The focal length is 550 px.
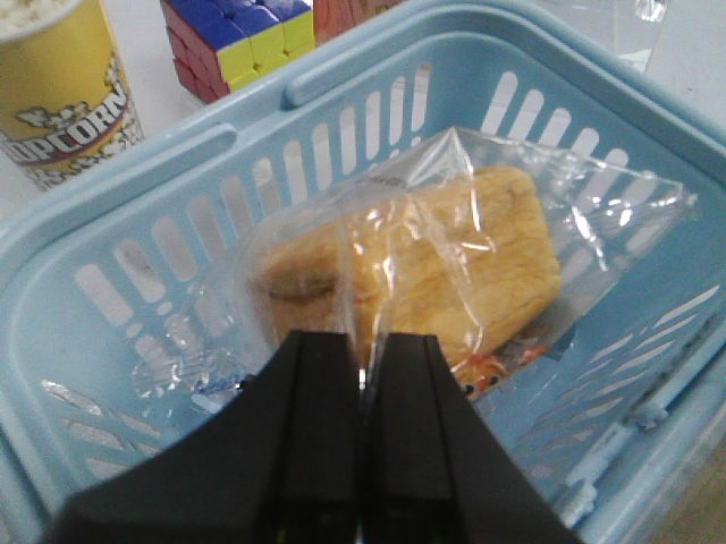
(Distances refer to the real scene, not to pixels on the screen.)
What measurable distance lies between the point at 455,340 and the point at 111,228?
0.161 meters

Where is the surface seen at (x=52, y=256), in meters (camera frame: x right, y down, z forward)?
(-0.127, 0.004, 0.228)

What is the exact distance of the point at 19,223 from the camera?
215mm

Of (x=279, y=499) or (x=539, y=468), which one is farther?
(x=539, y=468)

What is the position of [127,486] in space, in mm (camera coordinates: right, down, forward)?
(-28, 28, 66)

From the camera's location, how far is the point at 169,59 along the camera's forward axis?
521 mm

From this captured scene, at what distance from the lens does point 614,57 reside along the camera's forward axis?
27.7cm

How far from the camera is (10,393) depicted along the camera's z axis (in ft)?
0.604

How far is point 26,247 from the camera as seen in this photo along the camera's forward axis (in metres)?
0.218

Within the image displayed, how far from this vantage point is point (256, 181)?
11.55 inches

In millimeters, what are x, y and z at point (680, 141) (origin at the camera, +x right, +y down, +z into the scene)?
(148, -49, 262)

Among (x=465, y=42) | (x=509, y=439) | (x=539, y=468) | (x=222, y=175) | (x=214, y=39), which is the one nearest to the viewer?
(x=539, y=468)

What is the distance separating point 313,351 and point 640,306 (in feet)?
0.870

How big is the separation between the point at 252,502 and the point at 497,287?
0.122 m

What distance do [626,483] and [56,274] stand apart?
224mm

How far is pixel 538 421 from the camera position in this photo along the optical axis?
13.33 inches

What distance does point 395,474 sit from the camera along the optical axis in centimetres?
7.4

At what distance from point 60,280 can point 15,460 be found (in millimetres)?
83

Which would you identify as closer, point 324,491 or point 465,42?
point 324,491

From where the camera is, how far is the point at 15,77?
12.29 inches

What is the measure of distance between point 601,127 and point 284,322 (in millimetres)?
211

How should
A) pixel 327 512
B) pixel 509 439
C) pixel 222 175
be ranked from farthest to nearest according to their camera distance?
pixel 509 439 → pixel 222 175 → pixel 327 512

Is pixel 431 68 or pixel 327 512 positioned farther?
pixel 431 68
